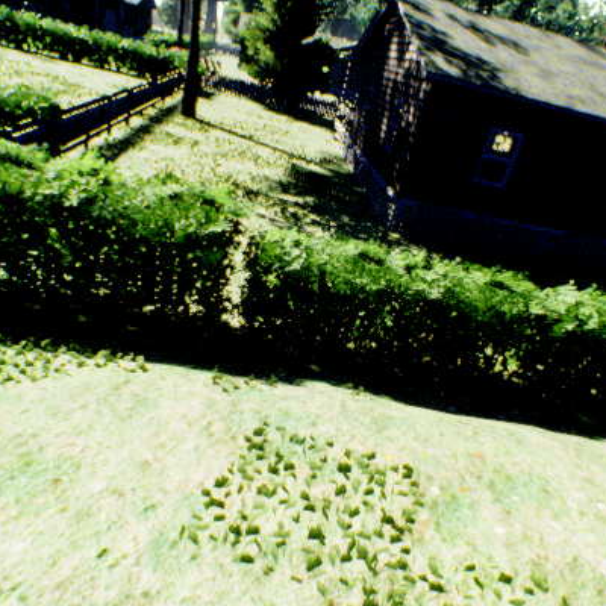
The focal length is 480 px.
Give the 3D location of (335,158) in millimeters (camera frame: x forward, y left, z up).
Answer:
(23433, -1672, 7039)

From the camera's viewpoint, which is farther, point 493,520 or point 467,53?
point 467,53

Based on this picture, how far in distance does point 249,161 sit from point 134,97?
231 inches

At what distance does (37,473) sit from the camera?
149 inches

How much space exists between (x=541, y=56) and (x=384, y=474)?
50.5ft

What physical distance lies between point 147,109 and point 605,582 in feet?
83.6

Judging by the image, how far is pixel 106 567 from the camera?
3000 millimetres

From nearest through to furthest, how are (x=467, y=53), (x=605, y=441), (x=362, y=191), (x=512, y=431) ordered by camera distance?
(x=512, y=431), (x=605, y=441), (x=467, y=53), (x=362, y=191)

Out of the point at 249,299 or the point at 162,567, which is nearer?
the point at 162,567

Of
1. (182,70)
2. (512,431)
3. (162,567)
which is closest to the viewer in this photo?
(162,567)

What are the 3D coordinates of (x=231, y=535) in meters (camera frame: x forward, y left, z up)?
(3.32, 0.47, -1.57)

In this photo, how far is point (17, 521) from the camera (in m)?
3.38

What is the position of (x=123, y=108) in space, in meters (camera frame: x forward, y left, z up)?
(19.21, 6.82, 7.52)

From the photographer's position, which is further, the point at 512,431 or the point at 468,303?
the point at 468,303

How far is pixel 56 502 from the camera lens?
3556mm

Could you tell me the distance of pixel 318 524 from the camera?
3423 millimetres

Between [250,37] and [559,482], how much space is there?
36.2m

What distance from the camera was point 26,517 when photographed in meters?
3.42

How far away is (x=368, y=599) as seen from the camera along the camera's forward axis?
9.34ft

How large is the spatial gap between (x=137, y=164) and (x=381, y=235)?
7856 mm

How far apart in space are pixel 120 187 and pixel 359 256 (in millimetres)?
3447

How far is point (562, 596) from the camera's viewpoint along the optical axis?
2.99m

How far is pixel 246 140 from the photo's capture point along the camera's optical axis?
22.8m
